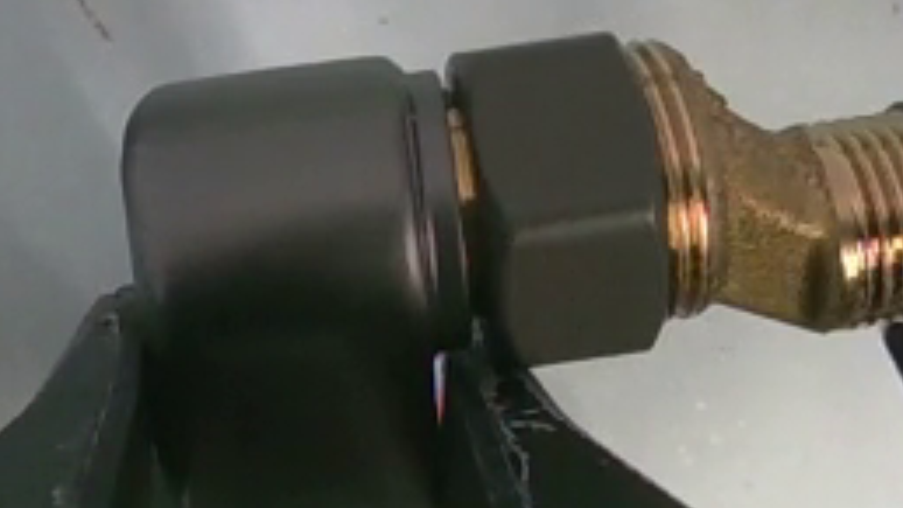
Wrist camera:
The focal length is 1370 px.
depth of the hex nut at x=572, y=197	11.4 centimeters
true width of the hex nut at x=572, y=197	1.6 centimeters
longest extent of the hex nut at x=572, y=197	2.7 centimeters
